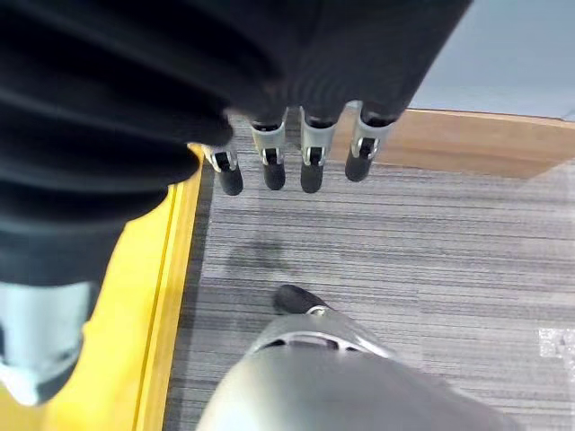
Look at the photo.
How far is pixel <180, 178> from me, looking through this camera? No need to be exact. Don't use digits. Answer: One hundred eight millimetres
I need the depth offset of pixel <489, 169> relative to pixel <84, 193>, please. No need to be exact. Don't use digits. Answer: Four hundred ninety-nine millimetres
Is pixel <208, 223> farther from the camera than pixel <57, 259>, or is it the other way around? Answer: Pixel <208, 223>
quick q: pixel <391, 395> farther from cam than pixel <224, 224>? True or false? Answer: False
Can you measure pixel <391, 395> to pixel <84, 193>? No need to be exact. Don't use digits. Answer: One hundred seventy-two millimetres
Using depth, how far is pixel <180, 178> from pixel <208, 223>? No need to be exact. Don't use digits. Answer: Five hundred eleven millimetres
